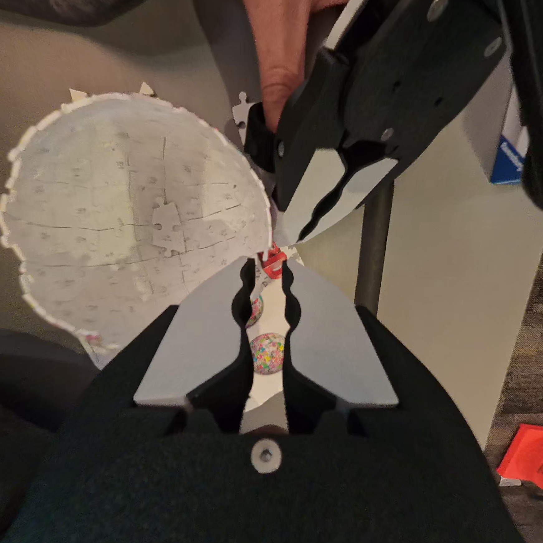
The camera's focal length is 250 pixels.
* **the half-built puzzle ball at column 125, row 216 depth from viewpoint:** 16.7 centimetres.
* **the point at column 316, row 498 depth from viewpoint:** 4.2 centimetres.
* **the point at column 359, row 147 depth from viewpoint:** 14.2 centimetres.
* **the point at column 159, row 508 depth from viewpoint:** 4.0 centimetres.
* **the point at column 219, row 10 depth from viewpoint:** 18.2 centimetres.
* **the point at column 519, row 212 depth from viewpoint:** 23.4 centimetres.
